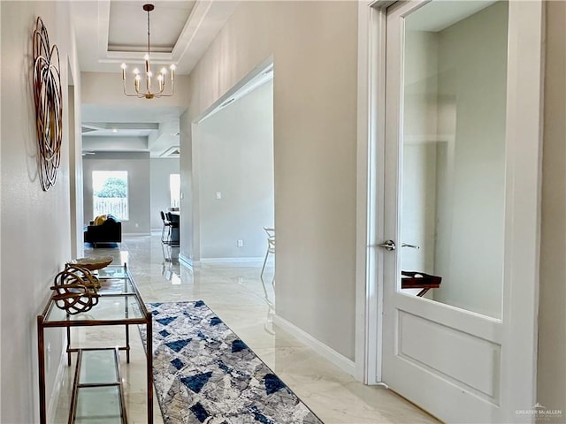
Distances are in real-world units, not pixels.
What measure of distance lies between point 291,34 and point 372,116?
1535 mm

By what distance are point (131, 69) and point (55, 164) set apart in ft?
19.2

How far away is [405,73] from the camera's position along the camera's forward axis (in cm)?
295

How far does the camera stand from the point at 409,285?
2887 mm

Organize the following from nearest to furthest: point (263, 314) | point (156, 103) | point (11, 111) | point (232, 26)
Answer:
point (11, 111)
point (263, 314)
point (232, 26)
point (156, 103)

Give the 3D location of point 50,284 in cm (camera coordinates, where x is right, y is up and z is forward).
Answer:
(-132, -42, 285)

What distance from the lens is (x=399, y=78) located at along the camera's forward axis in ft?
9.68

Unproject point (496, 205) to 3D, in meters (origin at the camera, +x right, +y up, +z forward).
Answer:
(0.99, 0.03, 2.31)

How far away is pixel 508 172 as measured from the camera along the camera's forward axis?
211 centimetres

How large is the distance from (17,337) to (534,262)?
6.38 ft

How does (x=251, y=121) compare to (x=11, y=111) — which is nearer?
(x=11, y=111)

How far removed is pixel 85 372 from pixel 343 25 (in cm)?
293

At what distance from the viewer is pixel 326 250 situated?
3.64 metres

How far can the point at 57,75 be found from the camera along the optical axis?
3.26m

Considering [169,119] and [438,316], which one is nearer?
[438,316]

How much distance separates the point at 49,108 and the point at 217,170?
6523 mm

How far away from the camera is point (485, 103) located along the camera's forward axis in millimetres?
2424

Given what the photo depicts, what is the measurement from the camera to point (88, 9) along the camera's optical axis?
5.51m

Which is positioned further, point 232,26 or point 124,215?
point 124,215

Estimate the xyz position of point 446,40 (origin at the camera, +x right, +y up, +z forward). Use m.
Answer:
(0.88, 0.93, 2.71)

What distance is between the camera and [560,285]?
1.84m

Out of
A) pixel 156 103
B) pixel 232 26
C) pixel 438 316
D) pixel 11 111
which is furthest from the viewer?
pixel 156 103

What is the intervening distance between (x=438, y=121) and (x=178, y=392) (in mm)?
2182
